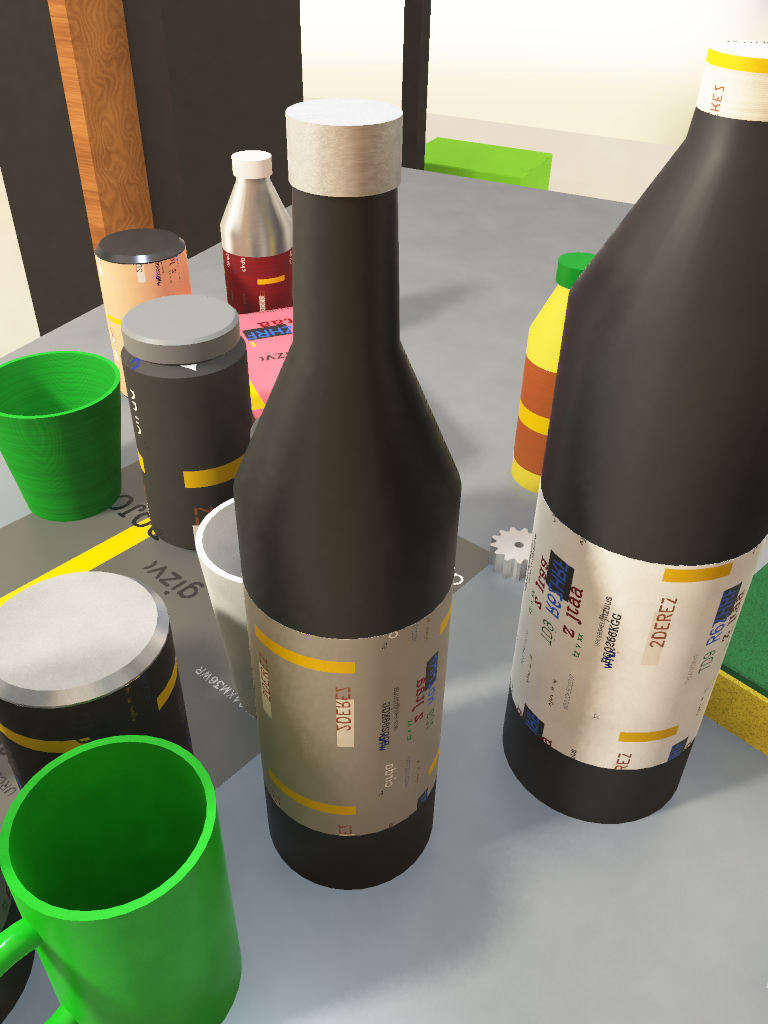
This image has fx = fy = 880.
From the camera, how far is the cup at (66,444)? The z-distance from the camera to the cup at (66,444) is 532 millimetres.
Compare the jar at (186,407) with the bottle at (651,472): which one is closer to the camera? Out of the jar at (186,407) and the bottle at (651,472), closest to the camera is the bottle.
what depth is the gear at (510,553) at The distance from the camera to the gear at (510,553) is 533 millimetres.
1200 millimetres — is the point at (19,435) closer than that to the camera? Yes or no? yes
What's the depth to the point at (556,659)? From where the picture was taken, the point at (556,659) is about 360 millimetres away.
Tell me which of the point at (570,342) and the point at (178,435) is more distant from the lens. In this photo, of the point at (570,342) and the point at (178,435), the more distant one is the point at (178,435).
